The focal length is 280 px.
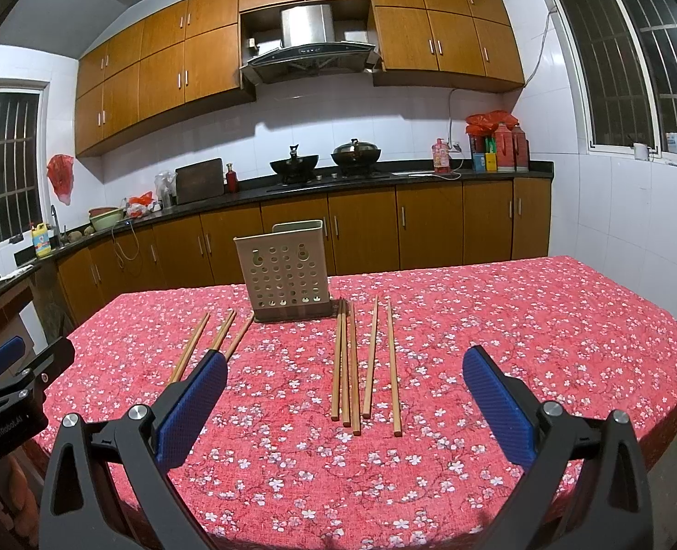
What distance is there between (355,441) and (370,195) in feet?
4.68

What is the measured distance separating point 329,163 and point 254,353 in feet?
6.08

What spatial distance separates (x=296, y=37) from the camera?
136.2 cm

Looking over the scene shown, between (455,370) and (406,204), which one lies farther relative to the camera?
(406,204)

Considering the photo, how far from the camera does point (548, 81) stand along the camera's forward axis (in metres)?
1.18

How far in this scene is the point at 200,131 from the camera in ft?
6.03

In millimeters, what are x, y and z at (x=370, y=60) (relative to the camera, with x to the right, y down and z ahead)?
(211, -1450, 1517)

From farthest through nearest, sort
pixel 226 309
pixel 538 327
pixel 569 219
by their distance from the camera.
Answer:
pixel 569 219 > pixel 226 309 > pixel 538 327

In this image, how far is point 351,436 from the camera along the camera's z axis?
0.759 ft

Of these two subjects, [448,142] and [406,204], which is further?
[448,142]

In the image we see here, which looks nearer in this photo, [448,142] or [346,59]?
[346,59]

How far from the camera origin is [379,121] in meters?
1.88

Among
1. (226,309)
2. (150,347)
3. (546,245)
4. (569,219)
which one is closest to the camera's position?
(150,347)

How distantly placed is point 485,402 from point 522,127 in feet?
7.86

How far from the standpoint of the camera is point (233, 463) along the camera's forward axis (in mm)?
203

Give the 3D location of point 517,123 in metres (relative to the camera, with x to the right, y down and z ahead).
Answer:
(1.372, -1.160, 1.631)

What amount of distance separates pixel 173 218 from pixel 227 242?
15.52 inches

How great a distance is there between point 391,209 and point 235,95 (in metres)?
1.32

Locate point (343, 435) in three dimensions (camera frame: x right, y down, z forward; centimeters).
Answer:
(0.4, 14.9, 23.3)

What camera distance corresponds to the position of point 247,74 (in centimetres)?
145.6

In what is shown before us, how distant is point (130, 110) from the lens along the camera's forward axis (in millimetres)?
1392

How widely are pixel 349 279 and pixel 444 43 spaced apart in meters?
1.88

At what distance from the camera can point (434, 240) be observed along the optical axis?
1615mm
